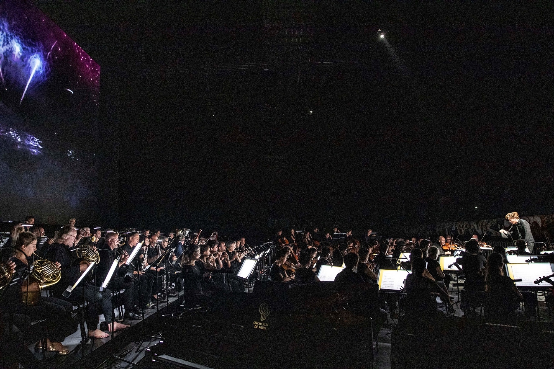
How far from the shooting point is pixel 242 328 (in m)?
2.27

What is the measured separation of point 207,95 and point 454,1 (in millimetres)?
10868

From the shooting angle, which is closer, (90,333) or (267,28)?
(90,333)

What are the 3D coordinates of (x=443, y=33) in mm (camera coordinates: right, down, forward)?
(5439, -4938, 10953)

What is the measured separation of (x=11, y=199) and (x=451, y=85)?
598 inches

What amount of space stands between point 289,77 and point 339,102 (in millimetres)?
3298

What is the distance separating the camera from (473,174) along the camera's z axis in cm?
1438

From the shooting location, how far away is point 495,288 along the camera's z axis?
4746 millimetres

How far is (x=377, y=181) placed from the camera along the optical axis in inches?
800

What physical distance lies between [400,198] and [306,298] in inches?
720

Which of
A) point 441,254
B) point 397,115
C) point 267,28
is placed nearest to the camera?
point 441,254

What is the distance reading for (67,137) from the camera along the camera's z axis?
1175 cm

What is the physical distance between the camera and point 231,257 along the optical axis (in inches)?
422

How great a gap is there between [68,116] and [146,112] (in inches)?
215

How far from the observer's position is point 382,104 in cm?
1670

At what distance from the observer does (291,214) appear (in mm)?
20172

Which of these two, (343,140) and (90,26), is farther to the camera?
(343,140)

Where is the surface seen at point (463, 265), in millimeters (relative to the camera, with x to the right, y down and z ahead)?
(3270, 1413, 5891)

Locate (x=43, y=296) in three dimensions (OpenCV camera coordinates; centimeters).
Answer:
(-413, 198, 595)

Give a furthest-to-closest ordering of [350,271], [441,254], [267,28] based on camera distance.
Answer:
[267,28] → [441,254] → [350,271]

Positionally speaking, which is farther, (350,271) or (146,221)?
(146,221)

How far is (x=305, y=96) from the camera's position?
53.8ft

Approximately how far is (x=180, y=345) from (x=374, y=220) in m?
19.1
